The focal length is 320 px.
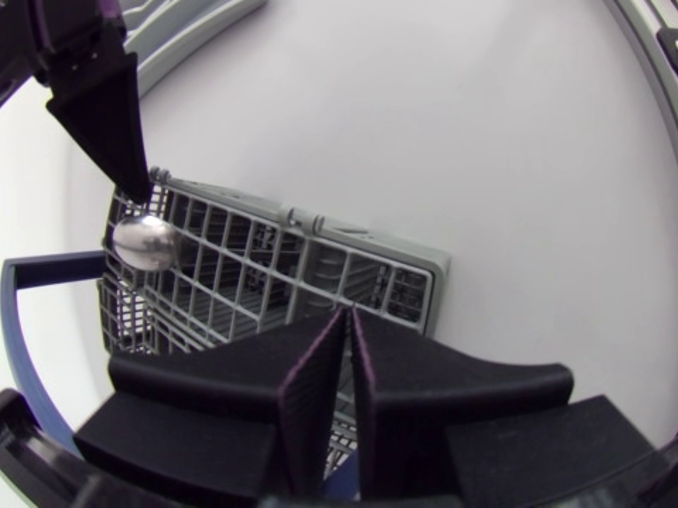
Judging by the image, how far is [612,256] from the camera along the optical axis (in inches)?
6.53

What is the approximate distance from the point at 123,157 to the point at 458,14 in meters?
0.262

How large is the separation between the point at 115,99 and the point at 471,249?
22.9 centimetres

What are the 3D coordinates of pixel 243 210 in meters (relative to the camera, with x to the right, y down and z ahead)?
(-0.041, -0.018, 0.134)

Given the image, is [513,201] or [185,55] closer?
[513,201]

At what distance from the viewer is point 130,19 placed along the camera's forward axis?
35.3 cm

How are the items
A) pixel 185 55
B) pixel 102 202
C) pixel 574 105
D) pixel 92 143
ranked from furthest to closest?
pixel 102 202, pixel 185 55, pixel 574 105, pixel 92 143

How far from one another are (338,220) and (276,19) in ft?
0.751

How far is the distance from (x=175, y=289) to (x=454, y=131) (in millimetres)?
208

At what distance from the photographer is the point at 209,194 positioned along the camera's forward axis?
0.465 feet

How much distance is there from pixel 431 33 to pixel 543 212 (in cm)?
16.7

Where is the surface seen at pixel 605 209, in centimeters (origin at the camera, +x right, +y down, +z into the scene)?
(18.6, -2.8, 16.6)

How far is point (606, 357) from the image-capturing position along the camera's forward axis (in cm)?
16.8

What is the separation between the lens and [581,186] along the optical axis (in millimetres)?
173

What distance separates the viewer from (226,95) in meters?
0.290

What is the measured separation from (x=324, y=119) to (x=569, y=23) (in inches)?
9.12

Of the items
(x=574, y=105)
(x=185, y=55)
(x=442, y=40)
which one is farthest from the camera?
(x=185, y=55)

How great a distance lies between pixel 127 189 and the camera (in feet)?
0.454

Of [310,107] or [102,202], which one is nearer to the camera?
[310,107]

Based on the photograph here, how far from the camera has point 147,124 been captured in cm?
35.1

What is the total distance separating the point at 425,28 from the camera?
20.8 centimetres

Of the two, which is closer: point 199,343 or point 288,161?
point 199,343

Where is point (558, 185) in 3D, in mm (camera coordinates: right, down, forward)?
(152, -45, 180)
